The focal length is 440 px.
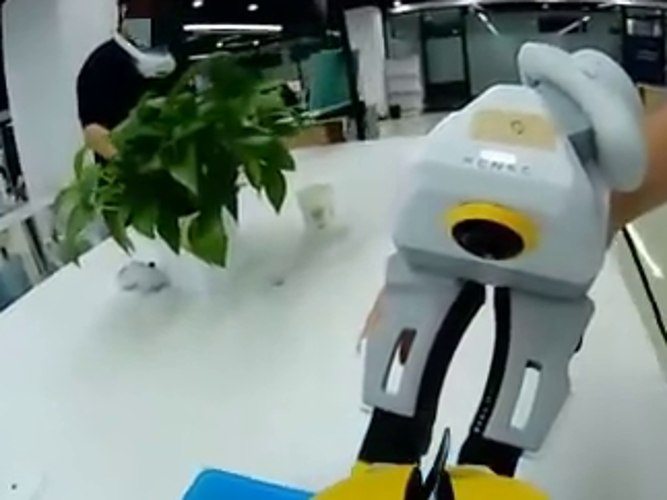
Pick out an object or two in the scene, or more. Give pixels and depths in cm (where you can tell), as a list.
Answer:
- potted plant [180,166]: 49.7 cm
- person [137,21]: 124.0 cm
- tweezers [434,486]

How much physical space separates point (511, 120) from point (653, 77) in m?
6.12

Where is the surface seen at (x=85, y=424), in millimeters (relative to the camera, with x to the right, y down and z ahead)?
(-295, 189, 410)

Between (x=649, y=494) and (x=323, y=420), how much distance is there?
27.8 cm

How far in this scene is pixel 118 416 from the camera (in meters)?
0.42

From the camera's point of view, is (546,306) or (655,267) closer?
(546,306)

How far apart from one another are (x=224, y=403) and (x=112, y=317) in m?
0.36

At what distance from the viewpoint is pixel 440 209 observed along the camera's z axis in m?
0.13

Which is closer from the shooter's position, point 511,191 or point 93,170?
point 511,191

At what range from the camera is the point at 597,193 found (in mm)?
118

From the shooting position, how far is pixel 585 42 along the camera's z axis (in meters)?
4.65

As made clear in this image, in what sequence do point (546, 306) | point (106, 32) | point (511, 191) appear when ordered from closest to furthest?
point (511, 191) < point (546, 306) < point (106, 32)

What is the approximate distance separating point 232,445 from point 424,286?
0.28 metres

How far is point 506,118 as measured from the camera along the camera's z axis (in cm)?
12.0

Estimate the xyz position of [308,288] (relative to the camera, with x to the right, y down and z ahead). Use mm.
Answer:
(-36, 53, 612)

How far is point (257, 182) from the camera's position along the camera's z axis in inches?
22.93

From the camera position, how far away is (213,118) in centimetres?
55.2

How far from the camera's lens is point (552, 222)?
0.11 meters
